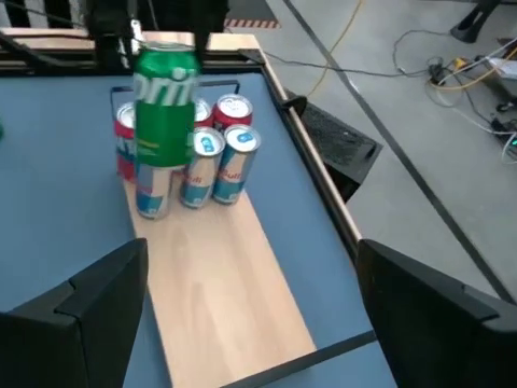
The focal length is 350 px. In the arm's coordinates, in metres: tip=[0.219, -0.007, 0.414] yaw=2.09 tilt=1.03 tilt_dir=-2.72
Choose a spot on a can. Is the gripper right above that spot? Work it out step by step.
Can: at (166, 102)
Spot straight below the gripper: below the picture
Offset right in the picture ≈ -0.050 m
Offset up in the picture ≈ 0.233 m
Picture right, in the arm's axes = (cos(yaw), sin(yaw)) = (cos(2.09), sin(2.09)) = (-0.496, 0.868)
Picture up, in the arm's axes = (-sin(yaw), cos(yaw)) = (-0.868, -0.496)
Move = offset right × picture right + offset up × picture up = -0.050 × (-0.496, 0.868) + 0.233 × (-0.868, -0.496) = (-0.177, -0.159) m
Goal = tip + move = (0.219, -0.007) + (-0.177, -0.159) = (0.042, -0.166) m
Distance to move = √((-0.177)² + (-0.159)²) = 0.238 m
Lined up (within 0.02 m)? 0.238 ≥ 0.02, so no
